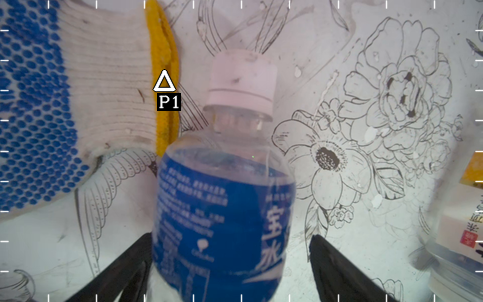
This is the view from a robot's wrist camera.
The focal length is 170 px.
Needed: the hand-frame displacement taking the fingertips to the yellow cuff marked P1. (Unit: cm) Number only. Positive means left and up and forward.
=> +3.7, +7.7, +3.3
